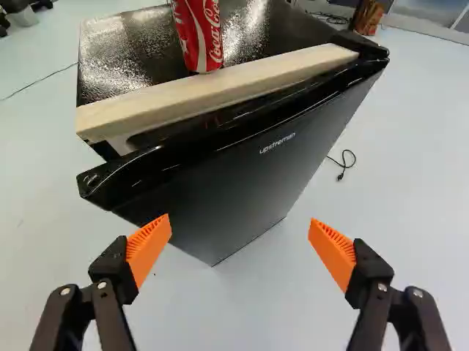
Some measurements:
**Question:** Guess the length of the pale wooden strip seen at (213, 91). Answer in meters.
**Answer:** I'd guess 0.429 m.

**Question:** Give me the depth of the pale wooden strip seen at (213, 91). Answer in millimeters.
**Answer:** Looks like 239 mm.

